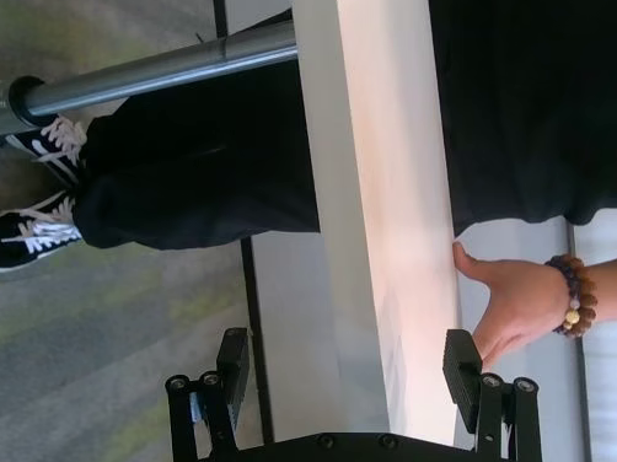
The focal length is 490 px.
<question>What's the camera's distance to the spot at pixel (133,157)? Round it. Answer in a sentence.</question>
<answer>The spot at pixel (133,157) appears at a camera distance of 86 centimetres.</answer>
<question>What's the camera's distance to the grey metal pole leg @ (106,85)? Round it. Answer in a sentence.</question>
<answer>The image puts the grey metal pole leg @ (106,85) at a depth of 41 centimetres.</answer>
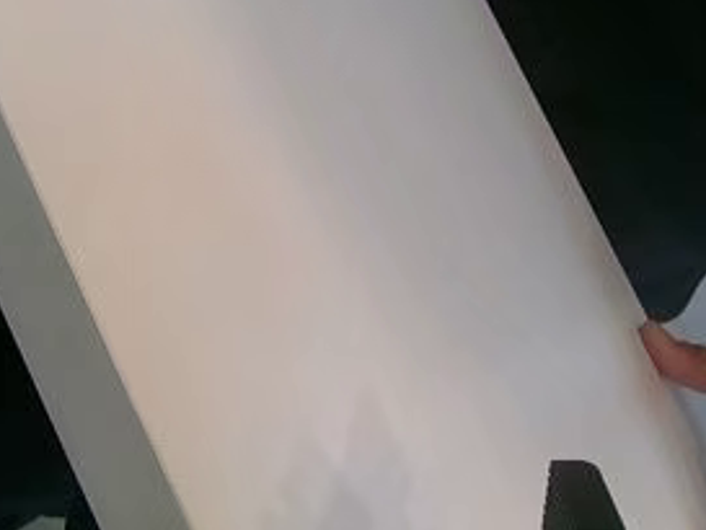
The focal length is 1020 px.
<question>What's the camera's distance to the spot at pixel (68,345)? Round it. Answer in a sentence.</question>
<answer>The spot at pixel (68,345) appears at a camera distance of 15 centimetres.</answer>
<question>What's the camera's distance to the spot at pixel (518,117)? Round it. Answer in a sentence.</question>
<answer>The image puts the spot at pixel (518,117) at a depth of 45 centimetres.</answer>
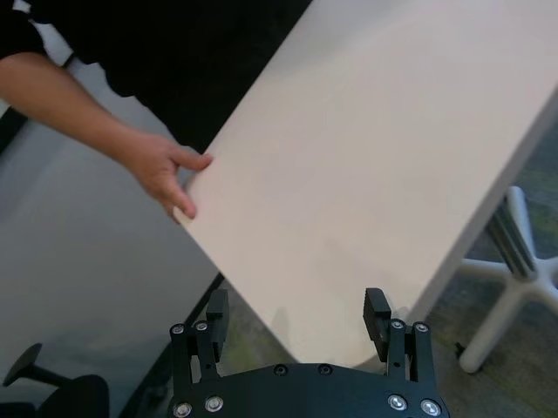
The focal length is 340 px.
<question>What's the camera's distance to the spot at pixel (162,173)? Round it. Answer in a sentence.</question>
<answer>The spot at pixel (162,173) appears at a camera distance of 45 centimetres.</answer>
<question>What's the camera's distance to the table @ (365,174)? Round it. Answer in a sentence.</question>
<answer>The image puts the table @ (365,174) at a depth of 24 centimetres.</answer>
